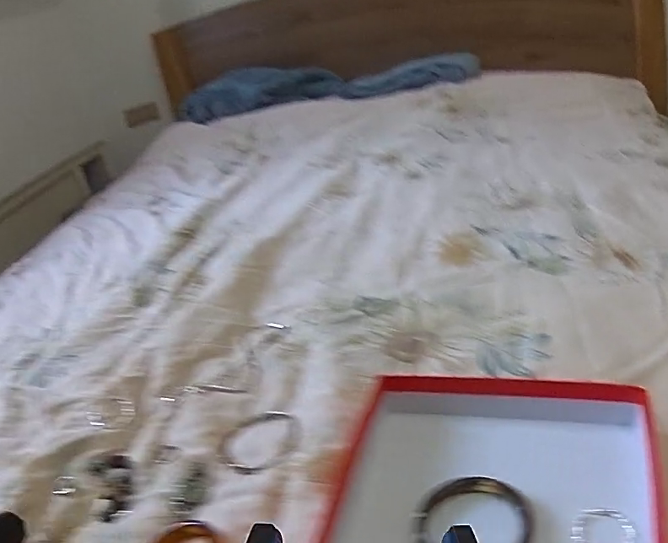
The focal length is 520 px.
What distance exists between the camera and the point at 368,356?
0.47 m

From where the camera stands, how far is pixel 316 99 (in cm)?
158.4

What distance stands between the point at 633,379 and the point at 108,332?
1.992 feet

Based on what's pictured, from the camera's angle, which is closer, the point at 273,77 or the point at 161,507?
the point at 161,507

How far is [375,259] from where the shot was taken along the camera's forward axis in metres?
0.66

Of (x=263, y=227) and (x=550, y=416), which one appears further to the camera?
(x=263, y=227)

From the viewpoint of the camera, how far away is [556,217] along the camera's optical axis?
2.234 ft

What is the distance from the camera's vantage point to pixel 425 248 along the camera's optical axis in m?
0.66

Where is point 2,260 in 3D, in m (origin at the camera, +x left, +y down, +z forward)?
(1.230, -0.117, 1.677)

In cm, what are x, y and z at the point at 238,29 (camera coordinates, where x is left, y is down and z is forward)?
(36.1, -94.1, 181.7)

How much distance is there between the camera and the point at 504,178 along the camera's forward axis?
0.86m

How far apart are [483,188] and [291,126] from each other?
0.78 meters

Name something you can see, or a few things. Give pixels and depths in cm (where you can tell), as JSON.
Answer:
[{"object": "blue blanket", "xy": [326, 81], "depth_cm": 164.2}, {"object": "silver bracelet", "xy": [234, 446]}, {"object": "wooden headboard", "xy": [406, 13], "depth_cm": 165.3}, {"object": "twisted silver hoop", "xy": [582, 536]}, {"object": "dark bangle", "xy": [473, 481]}, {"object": "thin chain", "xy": [217, 388]}]

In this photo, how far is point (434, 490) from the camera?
0.32 m

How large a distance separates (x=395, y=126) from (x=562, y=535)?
1104 millimetres

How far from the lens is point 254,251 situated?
2.300 feet

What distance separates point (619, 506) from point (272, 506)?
0.816 feet

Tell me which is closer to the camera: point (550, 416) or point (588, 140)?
point (550, 416)
